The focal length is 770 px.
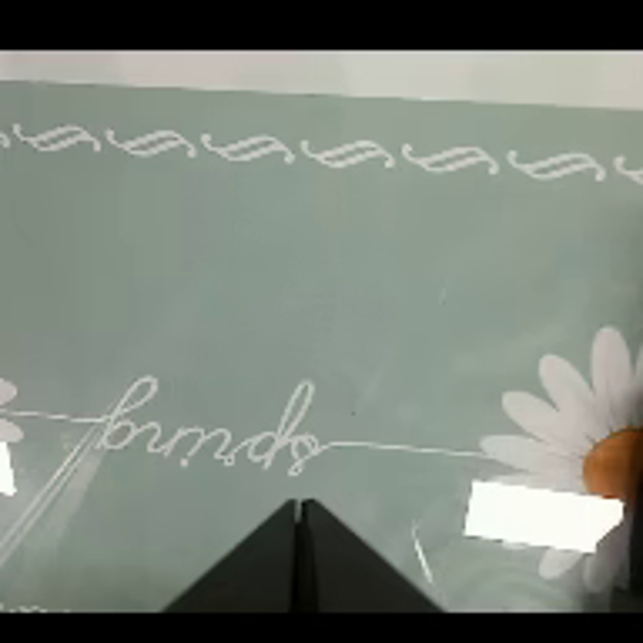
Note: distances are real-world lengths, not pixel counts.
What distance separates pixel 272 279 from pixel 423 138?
0.08m

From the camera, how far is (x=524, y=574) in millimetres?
338

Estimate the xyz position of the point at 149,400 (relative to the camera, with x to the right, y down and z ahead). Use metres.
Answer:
(-0.075, 0.034, 0.330)

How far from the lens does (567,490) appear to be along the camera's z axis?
322 millimetres

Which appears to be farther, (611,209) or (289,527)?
(611,209)

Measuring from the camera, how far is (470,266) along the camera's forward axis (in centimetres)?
29.4

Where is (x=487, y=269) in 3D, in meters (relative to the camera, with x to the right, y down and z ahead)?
(0.062, -0.019, 0.294)

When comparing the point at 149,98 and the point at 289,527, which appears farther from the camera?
the point at 149,98

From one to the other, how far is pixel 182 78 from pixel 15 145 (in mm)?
72

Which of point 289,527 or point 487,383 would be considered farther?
point 487,383

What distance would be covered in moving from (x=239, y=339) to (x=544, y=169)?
133mm

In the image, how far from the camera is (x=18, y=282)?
316mm

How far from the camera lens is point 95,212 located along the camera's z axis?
30.2cm

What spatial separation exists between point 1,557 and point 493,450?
24.2 centimetres

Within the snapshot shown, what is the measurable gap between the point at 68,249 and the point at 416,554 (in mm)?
201

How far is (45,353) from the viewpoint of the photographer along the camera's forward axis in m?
0.33

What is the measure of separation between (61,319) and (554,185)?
7.94 inches

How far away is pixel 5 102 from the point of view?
290 millimetres

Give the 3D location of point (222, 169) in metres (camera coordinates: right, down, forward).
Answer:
(-0.037, -0.057, 0.291)

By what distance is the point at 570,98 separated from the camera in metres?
0.27

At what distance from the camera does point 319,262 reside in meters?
0.30
